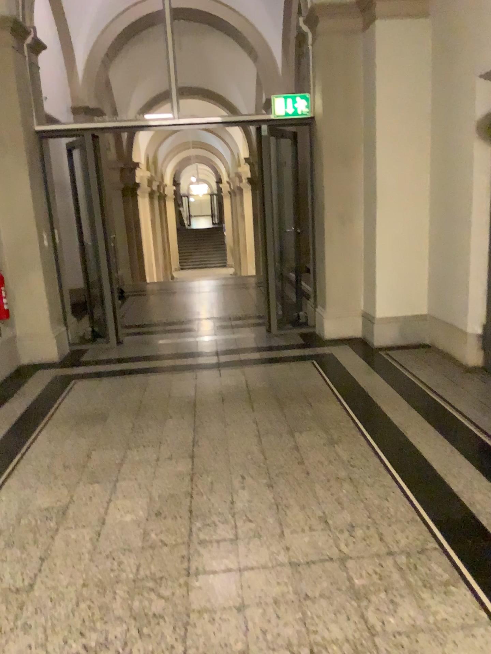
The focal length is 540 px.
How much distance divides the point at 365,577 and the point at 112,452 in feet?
5.60

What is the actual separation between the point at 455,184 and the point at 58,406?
348 cm

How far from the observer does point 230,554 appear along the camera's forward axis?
2.20m

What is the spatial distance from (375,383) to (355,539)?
1.99 metres

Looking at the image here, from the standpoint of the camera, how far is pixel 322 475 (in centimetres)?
280

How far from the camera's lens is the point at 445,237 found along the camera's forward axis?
4.48m

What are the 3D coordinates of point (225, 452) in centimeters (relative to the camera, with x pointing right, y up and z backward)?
(-12, -73, -312)

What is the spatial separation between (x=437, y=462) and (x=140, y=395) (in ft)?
7.34

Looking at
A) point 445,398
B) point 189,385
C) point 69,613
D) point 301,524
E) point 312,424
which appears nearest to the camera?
point 69,613

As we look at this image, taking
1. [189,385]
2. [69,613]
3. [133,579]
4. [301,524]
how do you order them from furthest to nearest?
[189,385], [301,524], [133,579], [69,613]

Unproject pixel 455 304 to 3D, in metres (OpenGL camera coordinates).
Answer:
(1.70, 0.17, -4.43)

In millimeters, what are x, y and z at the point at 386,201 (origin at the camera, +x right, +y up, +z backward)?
(1270, 1122, -4938)

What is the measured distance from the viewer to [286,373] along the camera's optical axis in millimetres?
4523

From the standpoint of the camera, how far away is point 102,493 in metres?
2.73

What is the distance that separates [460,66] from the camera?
13.3ft

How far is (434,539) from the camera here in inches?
87.4

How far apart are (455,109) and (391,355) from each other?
2042 millimetres

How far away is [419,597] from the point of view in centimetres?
191

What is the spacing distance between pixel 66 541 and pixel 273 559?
906 mm

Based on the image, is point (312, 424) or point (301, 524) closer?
point (301, 524)

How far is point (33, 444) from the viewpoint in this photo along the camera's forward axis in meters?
3.38

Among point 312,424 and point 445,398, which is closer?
point 312,424
